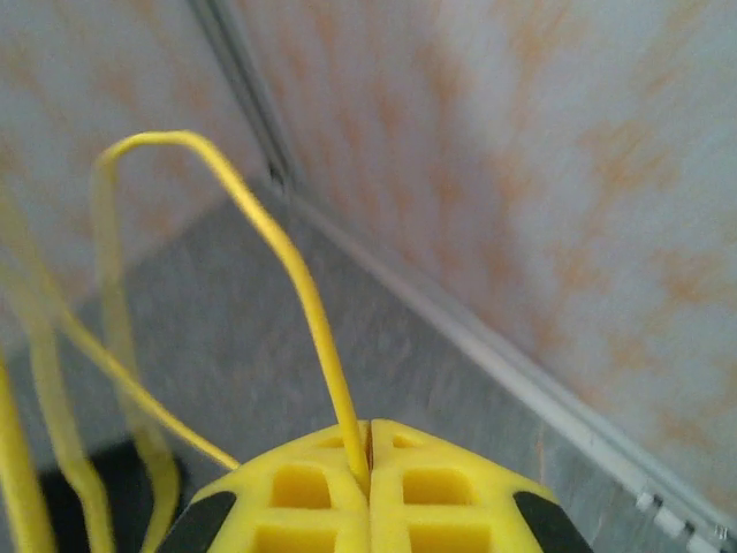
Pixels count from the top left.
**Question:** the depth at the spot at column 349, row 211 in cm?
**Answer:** 67.6 cm

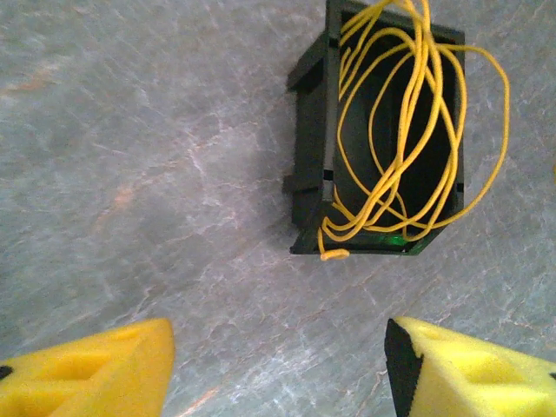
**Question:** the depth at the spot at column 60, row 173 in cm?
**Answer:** 24.3 cm

